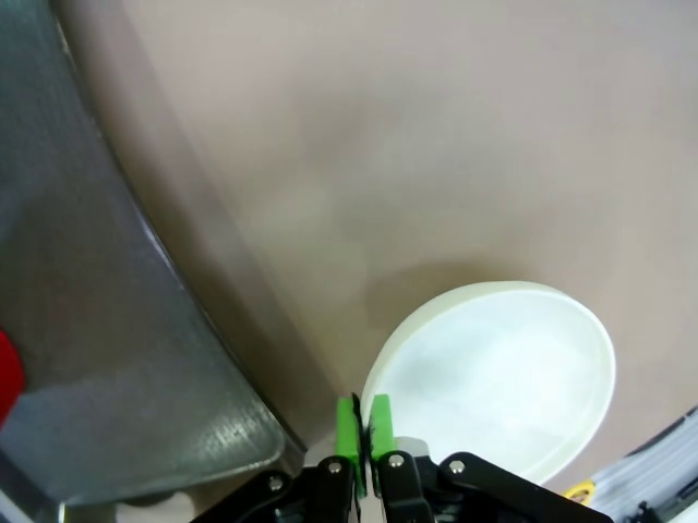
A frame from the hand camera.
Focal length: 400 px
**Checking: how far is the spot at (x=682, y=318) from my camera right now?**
The camera is 18.4cm from the spot at (x=682, y=318).

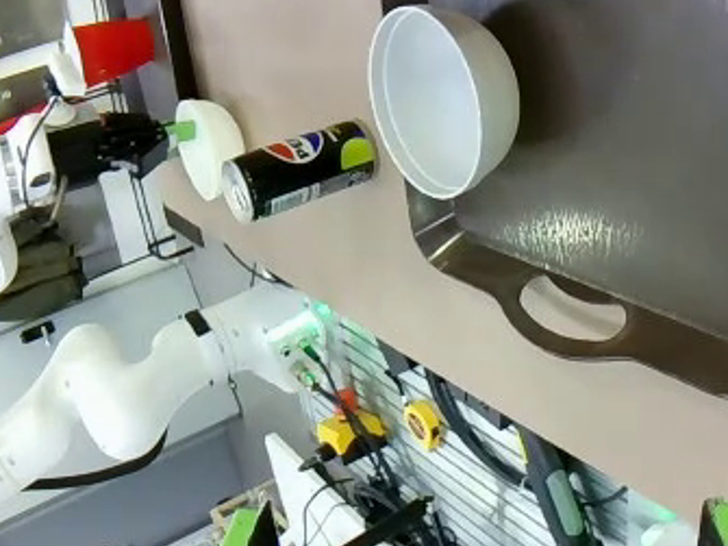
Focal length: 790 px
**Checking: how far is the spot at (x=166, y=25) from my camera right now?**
The camera is 89.9cm from the spot at (x=166, y=25).

